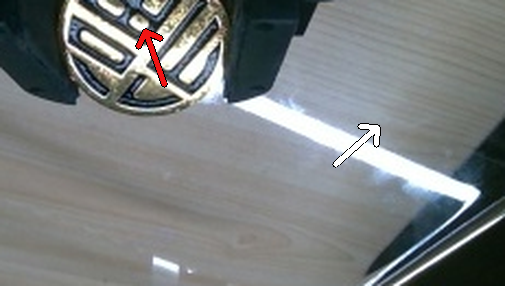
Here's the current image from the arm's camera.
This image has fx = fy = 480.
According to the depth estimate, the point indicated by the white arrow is 21.8 centimeters from the camera.
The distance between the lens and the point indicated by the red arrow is 8.6 centimeters.
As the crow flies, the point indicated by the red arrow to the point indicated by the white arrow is 15.2 centimeters.
